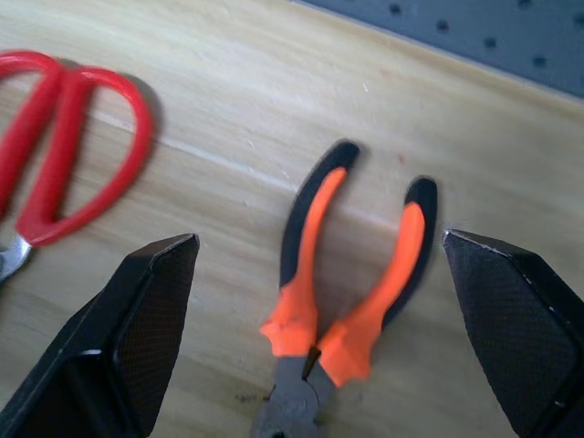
How far is the pliers at <386, 290> from where the picture was taken in centimeters? Digits only.
13.6
Less than 8.4 cm from the camera: is that where the surface at <71, 253> is?
No.
Depth reading at the surface at <576, 93> in centimeters? Digits only.
17.3
Estimate the camera's range to the surface at <418, 180>. (Unit: centimeters) Digits only.
15.4
Kindly provide the distance between the pliers at <386, 290> and the surface at <429, 384>. (Unit: centimeters) Digits only.
4.0
Which is nearest the camera out of the surface at <169, 281> and the surface at <429, 384>?
surface at <169, 281>
